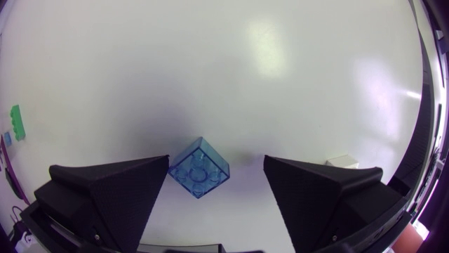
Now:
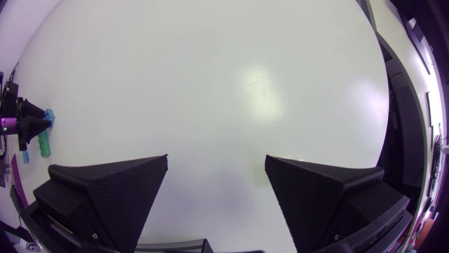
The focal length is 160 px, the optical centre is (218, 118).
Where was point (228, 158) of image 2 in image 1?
[271, 153]
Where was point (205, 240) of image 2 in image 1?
[220, 245]
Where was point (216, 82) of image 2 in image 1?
[265, 24]
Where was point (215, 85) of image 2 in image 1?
[264, 29]
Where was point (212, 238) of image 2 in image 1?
[228, 242]
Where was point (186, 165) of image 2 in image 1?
hidden
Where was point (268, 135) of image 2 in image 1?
[328, 122]
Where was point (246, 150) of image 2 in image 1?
[298, 143]
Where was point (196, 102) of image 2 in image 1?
[228, 53]
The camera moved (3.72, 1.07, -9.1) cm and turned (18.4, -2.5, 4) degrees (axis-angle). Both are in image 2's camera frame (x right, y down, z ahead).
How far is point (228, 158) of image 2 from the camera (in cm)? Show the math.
In image 1: (271, 153)
Lens distortion: small
Without the rotation = (271, 153) rotated by (-18.4, 2.5, -4) degrees = (291, 209)
Parallax in x = 291 - 228 = 63 px
Pixels from centre = 291 - 218 = 73 px
Depth = (focal length * move right - pixels from centre * move ahead) / parallax = (160 * 3.72 - 73 * (-9.1)) / 63 = (595.2 - (-664.3)) / 63 = 1259.5 / 63 = 20.0 cm
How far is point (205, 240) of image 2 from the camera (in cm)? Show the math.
In image 1: (220, 245)
Lens distortion: too large to triangulate
Depth ~ 17.8 cm
